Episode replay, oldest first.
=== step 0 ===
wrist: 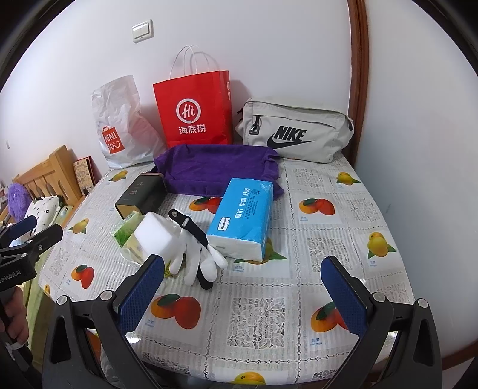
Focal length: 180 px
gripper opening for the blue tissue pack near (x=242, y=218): 9.2 centimetres
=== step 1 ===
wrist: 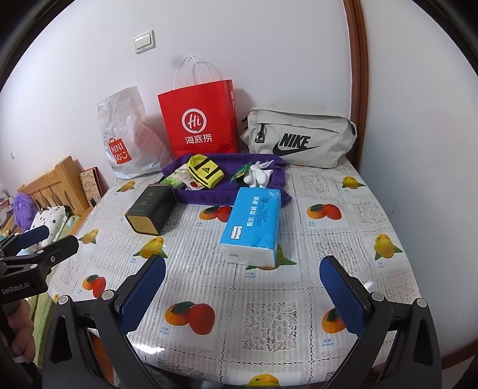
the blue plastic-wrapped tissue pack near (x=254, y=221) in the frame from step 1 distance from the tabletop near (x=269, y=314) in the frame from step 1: 15.4 centimetres
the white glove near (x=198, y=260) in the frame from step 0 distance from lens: 28.5 centimetres
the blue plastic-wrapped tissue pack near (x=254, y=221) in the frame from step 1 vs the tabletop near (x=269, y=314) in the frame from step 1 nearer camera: the tabletop
